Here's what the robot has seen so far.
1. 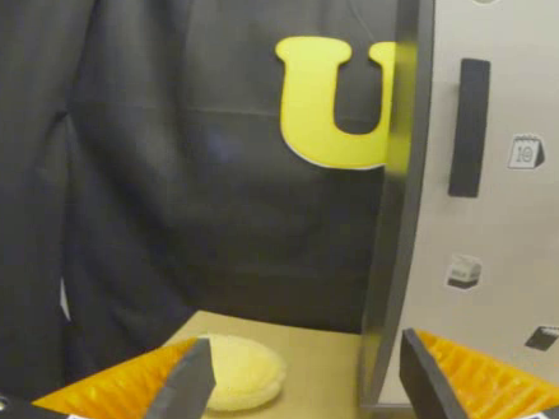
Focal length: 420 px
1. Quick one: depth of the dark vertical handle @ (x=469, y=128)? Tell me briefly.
Somewhere near 36.9cm.
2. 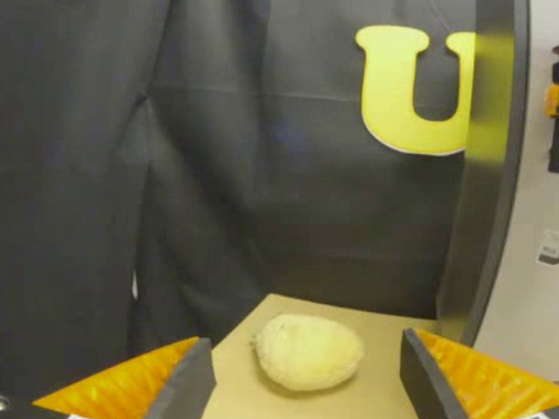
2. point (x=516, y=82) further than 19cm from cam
Yes
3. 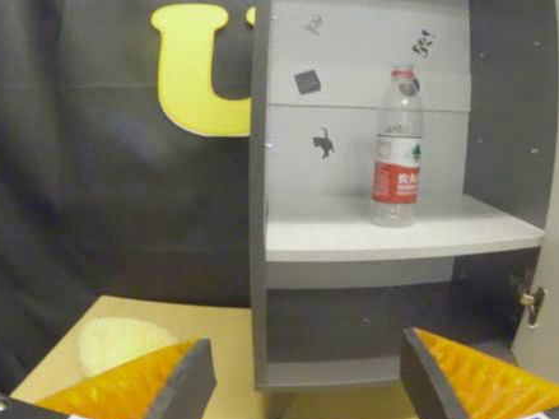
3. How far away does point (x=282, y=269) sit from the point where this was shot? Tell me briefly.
76.4cm from the camera.
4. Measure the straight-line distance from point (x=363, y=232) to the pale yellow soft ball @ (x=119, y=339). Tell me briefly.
It's about 43.0cm.
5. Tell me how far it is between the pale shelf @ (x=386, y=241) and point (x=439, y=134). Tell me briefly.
I get 34.1cm.
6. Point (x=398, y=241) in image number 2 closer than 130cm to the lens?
Yes
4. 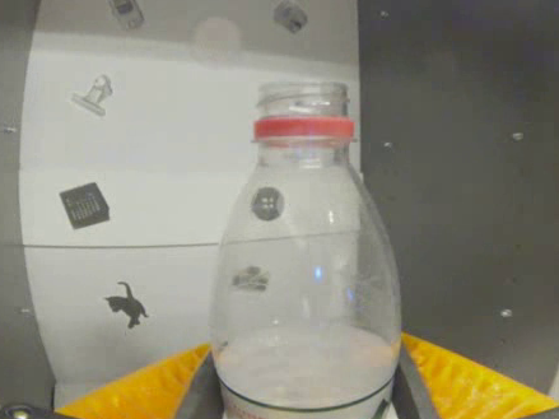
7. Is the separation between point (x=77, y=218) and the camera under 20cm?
No
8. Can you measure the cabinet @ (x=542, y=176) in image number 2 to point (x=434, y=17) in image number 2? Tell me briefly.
Around 63.3cm, point to point.
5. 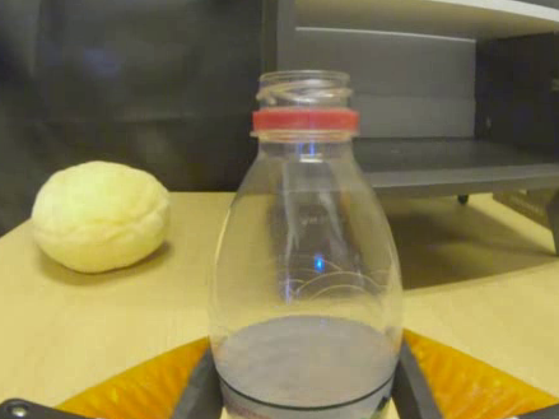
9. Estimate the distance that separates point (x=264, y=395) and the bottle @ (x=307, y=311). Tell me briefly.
I get 3.6cm.
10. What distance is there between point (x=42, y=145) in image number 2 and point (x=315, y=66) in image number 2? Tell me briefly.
It's about 64.9cm.
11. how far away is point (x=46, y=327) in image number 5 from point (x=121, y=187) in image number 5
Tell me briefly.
Estimated: 20.7cm.
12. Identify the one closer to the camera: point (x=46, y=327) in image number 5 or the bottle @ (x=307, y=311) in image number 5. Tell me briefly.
The bottle @ (x=307, y=311) in image number 5 is nearer.
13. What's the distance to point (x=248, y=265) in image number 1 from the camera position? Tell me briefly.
Roughly 95.1cm.
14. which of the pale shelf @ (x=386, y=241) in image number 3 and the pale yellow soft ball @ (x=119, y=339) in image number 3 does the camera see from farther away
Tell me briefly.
It would be the pale yellow soft ball.
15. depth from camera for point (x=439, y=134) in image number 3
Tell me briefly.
Somewhere near 70.1cm.
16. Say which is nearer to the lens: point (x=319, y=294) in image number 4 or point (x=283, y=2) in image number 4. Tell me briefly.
Point (x=319, y=294) in image number 4.
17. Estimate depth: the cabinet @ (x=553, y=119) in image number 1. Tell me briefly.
Approximately 34.7cm.
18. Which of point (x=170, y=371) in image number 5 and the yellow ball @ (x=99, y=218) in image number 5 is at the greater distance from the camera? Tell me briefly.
The yellow ball @ (x=99, y=218) in image number 5 is more distant.
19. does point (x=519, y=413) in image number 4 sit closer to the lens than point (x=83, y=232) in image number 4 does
Yes
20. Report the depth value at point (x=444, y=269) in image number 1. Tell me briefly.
Looks like 40.8cm.
